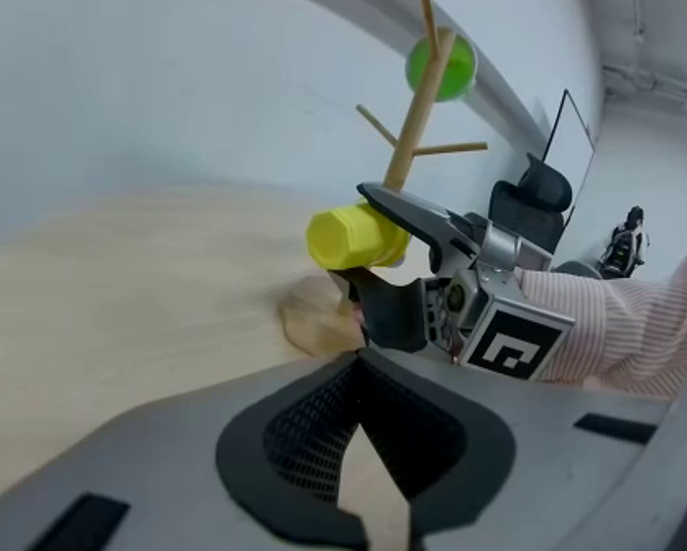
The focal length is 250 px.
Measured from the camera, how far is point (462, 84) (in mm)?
172

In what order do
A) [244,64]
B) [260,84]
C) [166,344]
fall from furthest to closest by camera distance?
1. [260,84]
2. [244,64]
3. [166,344]

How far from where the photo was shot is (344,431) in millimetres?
103

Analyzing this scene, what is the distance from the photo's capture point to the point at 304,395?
3.19 inches

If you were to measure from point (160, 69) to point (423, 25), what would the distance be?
2.888 ft

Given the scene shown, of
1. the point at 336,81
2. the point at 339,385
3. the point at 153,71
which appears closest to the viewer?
the point at 339,385

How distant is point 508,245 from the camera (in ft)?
0.525

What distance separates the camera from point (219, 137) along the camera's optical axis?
1.909 feet

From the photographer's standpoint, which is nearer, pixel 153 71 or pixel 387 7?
pixel 153 71

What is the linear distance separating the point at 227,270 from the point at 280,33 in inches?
25.74

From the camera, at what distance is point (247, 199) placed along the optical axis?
1.874ft

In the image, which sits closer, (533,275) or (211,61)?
(533,275)

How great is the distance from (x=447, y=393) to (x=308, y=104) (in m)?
0.801

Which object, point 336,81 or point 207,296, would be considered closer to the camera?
point 207,296

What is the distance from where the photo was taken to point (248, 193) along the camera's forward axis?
619 millimetres

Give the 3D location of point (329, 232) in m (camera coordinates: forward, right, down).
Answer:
(0.185, -0.011, -0.032)

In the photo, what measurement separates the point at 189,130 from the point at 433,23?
0.660 m

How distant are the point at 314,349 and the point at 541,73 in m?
1.721

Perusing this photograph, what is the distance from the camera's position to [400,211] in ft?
0.591

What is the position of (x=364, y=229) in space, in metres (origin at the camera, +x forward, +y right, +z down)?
(0.183, 0.015, -0.034)

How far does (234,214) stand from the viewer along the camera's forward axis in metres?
0.478

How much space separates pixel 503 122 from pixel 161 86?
5.423 ft

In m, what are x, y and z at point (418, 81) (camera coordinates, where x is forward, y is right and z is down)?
(0.185, 0.072, -0.184)
